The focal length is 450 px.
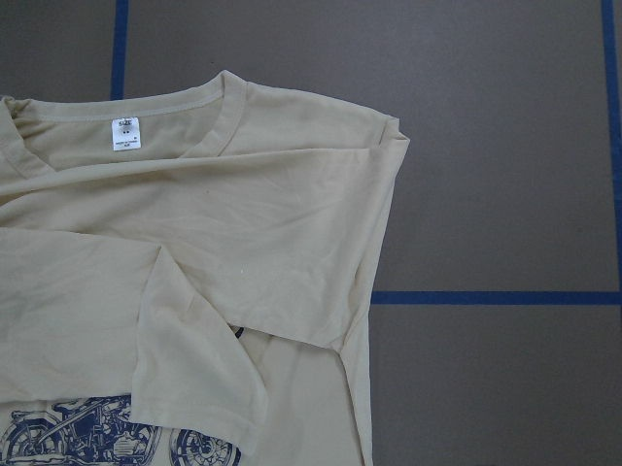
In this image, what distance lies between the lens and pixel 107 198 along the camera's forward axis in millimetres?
345

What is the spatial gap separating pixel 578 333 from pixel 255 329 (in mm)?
244

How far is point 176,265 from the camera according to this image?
1.123 feet

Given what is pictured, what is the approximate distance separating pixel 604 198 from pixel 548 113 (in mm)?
81

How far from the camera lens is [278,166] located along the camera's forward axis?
35.4 cm

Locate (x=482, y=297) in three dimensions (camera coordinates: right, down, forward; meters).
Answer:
(0.130, 0.047, 0.344)

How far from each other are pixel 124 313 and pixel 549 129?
1.173 feet

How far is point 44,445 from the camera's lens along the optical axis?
320 millimetres

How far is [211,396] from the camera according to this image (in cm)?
32.3

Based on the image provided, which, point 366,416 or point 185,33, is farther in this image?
point 185,33

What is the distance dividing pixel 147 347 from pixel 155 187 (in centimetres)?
12.0

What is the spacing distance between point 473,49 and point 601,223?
172 mm

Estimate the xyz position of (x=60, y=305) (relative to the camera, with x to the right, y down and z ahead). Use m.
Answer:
(-0.183, 0.051, 0.329)

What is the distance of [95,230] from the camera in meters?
0.34

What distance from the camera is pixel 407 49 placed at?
36.7 cm

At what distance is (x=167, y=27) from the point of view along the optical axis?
14.41 inches

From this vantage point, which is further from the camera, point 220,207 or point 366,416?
point 220,207

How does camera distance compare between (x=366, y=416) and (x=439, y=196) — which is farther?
(x=439, y=196)

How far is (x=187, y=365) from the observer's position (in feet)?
1.07

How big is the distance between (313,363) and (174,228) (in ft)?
0.48

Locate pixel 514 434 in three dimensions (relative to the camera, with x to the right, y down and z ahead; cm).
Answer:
(14.9, 14.6, 33.1)
